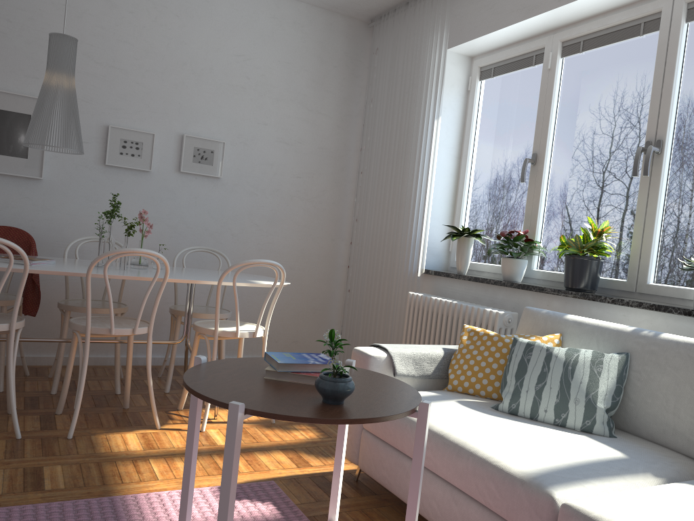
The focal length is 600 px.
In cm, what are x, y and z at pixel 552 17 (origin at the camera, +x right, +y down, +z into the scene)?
(117, -143, 341)

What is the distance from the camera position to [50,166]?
4.03 m

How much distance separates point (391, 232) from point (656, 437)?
257cm

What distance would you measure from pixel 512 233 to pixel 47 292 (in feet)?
10.2

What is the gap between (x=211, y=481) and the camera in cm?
251

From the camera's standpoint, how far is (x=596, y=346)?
245cm

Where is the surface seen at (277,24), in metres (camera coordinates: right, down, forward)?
(-0.54, -1.91, 4.68)

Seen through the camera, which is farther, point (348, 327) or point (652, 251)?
point (348, 327)

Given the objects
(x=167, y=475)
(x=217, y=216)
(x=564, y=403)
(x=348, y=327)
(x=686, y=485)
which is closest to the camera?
(x=686, y=485)

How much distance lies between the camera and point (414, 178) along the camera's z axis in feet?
13.8

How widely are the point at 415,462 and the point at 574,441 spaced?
0.84 m

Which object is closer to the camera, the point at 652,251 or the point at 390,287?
the point at 652,251

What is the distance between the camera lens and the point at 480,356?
103 inches

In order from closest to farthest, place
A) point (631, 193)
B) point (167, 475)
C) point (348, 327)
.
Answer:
1. point (167, 475)
2. point (631, 193)
3. point (348, 327)

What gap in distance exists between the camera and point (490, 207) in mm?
3999

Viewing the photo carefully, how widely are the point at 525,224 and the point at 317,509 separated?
2.14 meters

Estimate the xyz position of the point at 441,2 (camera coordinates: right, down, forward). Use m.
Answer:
(0.64, -1.81, 4.06)

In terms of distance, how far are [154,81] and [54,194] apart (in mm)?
1055

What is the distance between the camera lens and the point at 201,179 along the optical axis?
14.8 feet

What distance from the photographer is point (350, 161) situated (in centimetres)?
508

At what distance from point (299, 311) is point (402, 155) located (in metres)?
1.56

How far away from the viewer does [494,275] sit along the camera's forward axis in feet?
12.7

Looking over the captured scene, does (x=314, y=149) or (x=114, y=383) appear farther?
(x=314, y=149)
